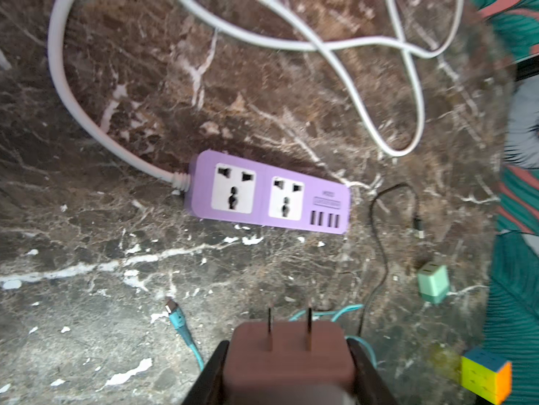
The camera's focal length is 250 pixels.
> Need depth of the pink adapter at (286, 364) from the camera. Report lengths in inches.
2.9 in
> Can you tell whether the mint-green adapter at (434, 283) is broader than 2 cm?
yes
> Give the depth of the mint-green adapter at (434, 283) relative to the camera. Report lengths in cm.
36.4 cm
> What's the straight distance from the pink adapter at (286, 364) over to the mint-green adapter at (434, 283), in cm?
36.6 cm
